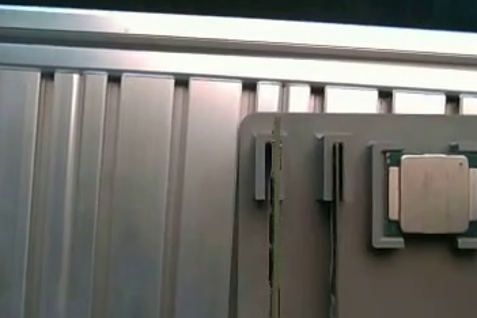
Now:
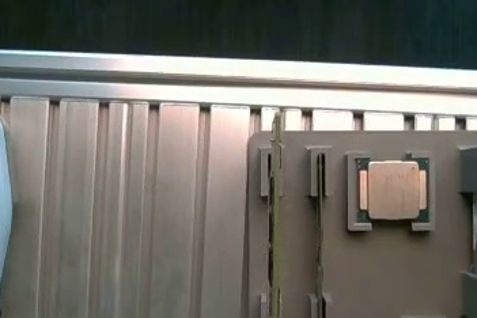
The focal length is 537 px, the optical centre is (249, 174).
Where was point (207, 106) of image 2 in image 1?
[184, 79]
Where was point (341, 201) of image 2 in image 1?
[363, 208]
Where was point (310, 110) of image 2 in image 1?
[322, 86]
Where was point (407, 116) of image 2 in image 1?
[449, 96]
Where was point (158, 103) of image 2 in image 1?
[119, 74]
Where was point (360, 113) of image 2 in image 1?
[388, 91]
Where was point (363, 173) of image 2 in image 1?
[394, 170]
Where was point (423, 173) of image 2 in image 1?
[474, 171]
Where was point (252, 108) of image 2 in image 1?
[244, 82]
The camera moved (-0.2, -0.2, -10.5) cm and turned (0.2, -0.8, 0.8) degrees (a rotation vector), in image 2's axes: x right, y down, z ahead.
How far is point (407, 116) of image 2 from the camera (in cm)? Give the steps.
Match in image 1: (449, 96)
Lens distortion: small
With the camera's turn undone = (449, 96) rotated by (-0.2, 0.8, -0.8) degrees = (456, 95)
Parallax in x = 456 - 407 = 49 px
Pixels from centre = 456 - 249 = 207 px
Depth = (focal length · move right - pixels from centre · move ahead) / parallax = (537 · (-0.2) - 207 · (-10.5)) / 49 = (-107.4 - (-2173.5)) / 49 = 2066.1 / 49 = 42.2 cm
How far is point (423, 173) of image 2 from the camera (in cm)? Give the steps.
Match in image 1: (474, 171)
Lens distortion: small
With the camera's turn undone = (474, 171) rotated by (-0.2, 0.8, -0.8) degrees = (483, 170)
Parallax in x = 483 - 423 = 60 px
Pixels from centre = 483 - 249 = 234 px
Depth = (focal length · move right - pixels from centre · move ahead) / parallax = (537 · (-0.2) - 234 · (-10.5)) / 60 = (-107.4 - (-2457)) / 60 = 2349.6 / 60 = 39.2 cm
